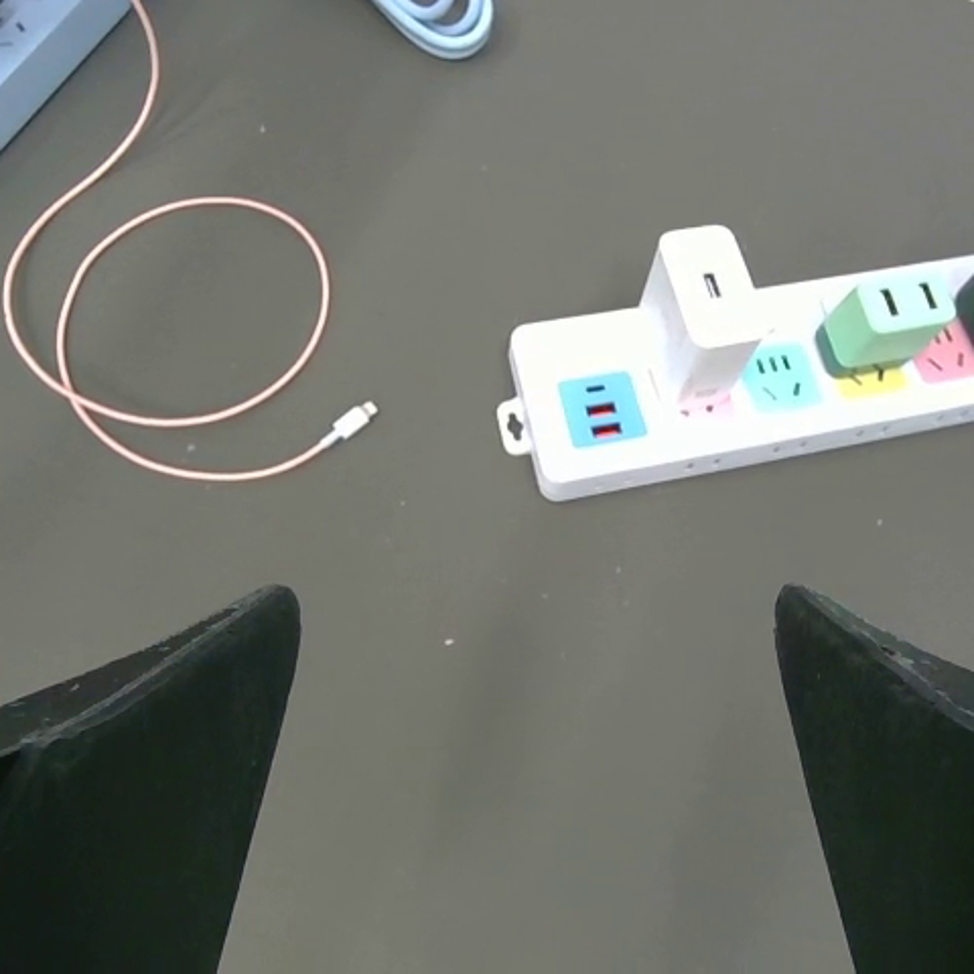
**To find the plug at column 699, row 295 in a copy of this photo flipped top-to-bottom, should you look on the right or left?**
Right.

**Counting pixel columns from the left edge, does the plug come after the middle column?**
Yes.

